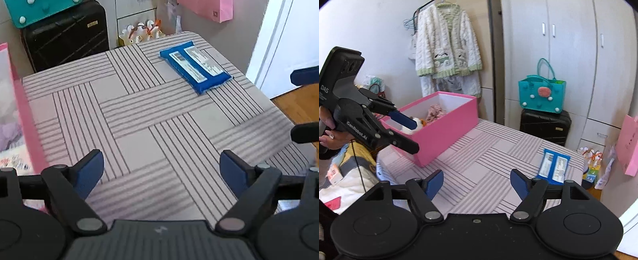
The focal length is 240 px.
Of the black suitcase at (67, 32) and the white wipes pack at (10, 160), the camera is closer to the white wipes pack.
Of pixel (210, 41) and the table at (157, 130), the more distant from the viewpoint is pixel (210, 41).
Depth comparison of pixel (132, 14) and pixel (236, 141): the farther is pixel (132, 14).
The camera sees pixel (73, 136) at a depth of 350 millimeters.
